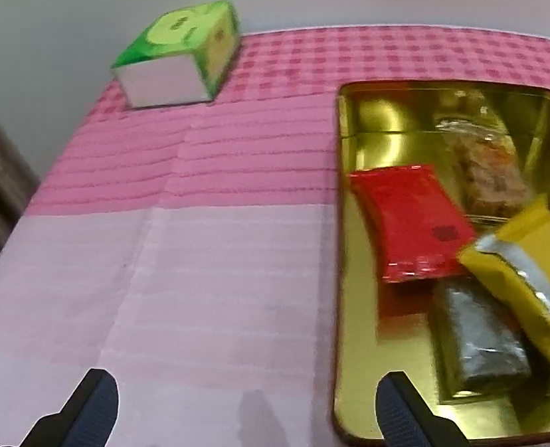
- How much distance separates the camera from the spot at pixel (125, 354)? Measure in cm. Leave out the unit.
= 22
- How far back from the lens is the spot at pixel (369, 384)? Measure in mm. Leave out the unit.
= 185
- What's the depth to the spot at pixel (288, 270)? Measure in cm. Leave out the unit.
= 24
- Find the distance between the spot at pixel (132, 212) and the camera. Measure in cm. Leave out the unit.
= 30
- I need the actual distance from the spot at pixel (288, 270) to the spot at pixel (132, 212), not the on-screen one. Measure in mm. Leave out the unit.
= 137
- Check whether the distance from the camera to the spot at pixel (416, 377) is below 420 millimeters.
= yes
